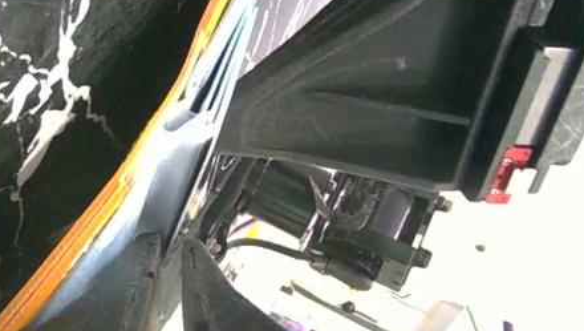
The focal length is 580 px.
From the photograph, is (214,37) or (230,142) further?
(230,142)

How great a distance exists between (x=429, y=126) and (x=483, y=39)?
0.03 metres

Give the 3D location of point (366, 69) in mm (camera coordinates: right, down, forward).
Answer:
(22, -29, 182)

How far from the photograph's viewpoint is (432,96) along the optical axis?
18.5cm

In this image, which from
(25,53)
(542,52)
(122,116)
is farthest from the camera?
(542,52)

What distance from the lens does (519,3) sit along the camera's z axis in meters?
0.16

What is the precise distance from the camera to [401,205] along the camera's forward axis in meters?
0.45

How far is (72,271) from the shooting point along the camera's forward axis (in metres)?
0.10

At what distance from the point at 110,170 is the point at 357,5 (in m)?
0.09

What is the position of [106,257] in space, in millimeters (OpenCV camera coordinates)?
(-39, 19, 116)

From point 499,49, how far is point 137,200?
0.11 metres

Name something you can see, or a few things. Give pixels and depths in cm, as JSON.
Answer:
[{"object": "wallet", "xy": [157, 136], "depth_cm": 11.9}]

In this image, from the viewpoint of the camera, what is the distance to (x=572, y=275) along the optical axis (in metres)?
0.43

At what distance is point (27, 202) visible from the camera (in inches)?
4.26

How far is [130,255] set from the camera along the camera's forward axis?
0.392ft

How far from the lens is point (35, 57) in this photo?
87 mm

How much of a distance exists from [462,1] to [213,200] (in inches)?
9.70

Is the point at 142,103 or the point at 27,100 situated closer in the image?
the point at 27,100
